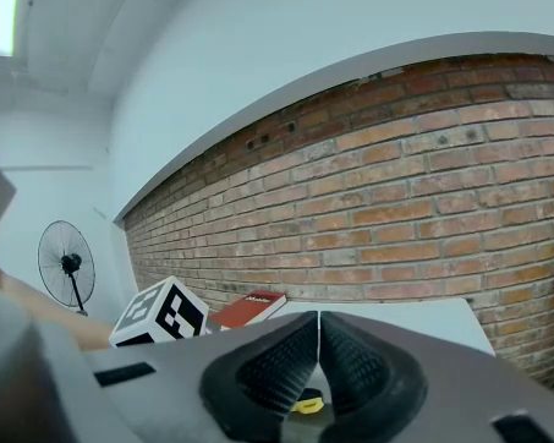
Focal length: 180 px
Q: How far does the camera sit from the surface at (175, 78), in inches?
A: Approximately 31.6 inches.
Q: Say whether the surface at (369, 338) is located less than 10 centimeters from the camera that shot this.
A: Yes.
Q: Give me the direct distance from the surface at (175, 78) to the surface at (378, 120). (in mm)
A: approx 1021 millimeters
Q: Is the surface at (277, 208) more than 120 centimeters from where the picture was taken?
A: No.
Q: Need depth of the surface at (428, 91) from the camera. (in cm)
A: That's 32.0 centimeters.
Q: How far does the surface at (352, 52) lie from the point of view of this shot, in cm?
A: Roughly 31.4 centimeters.
